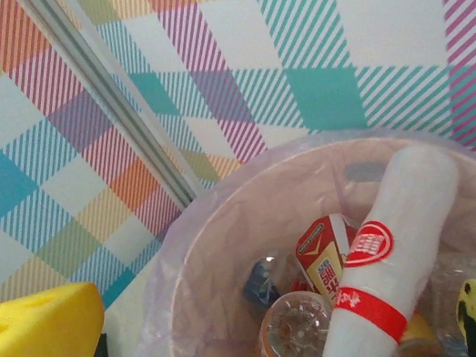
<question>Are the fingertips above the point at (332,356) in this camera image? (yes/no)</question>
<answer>Yes.</answer>
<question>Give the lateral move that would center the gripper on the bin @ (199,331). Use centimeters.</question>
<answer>Left 5.6 centimeters.</answer>
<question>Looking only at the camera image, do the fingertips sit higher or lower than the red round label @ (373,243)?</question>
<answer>Lower.</answer>
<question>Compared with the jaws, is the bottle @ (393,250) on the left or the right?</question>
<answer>Right.</answer>
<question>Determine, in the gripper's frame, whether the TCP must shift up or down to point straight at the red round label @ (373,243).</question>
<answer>Down.</answer>
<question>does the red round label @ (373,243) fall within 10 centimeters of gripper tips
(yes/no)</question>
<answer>No.</answer>
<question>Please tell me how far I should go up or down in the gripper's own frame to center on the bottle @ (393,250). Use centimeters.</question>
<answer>Down 7.2 centimeters.</answer>
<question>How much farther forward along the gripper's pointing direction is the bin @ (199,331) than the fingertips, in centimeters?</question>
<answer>11.3 centimeters.</answer>
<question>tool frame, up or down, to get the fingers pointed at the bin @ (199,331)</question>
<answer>Down.</answer>
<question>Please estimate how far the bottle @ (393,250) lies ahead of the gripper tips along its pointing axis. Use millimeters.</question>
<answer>107 millimeters.</answer>
